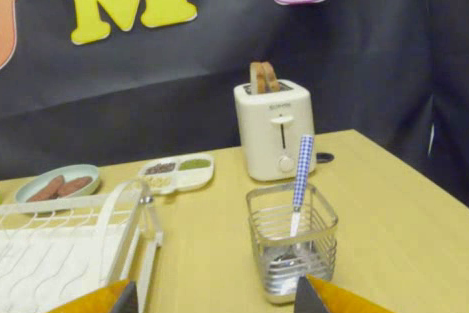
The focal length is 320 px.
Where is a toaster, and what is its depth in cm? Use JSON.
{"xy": [274, 113], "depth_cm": 51.8}
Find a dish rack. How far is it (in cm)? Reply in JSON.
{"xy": [7, 260], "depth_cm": 36.9}
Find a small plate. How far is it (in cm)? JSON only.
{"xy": [78, 170], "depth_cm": 73.9}
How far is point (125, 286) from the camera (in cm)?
13.2
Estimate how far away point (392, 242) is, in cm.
33.7
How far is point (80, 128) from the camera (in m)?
0.826
